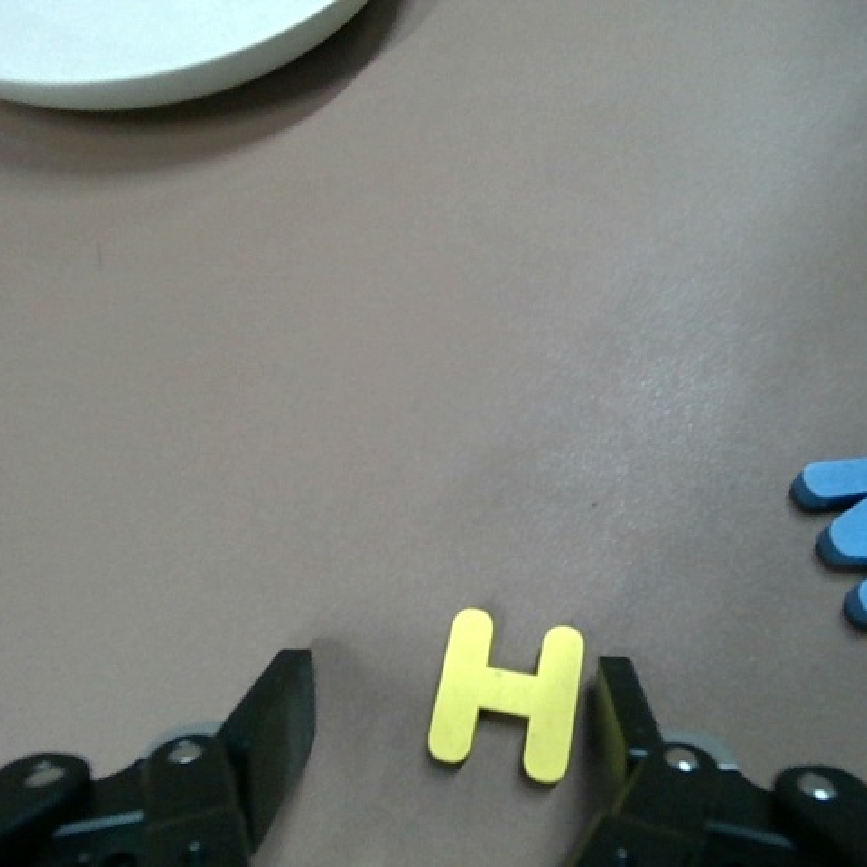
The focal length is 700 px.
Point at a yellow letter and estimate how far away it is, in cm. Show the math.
Location: (475, 687)
Edges: (442, 682), (575, 708)
Size in pixels = √((575 − 442)² + (708 − 682)²) = 136 px
Physical size ≈ 2.9 cm
Distance = focal length × physical size / size in pixels = 700 × 2.9 / 136 = 14.9 cm
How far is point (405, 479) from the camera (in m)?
0.175
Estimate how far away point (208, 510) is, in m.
0.172
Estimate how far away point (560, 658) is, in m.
0.152
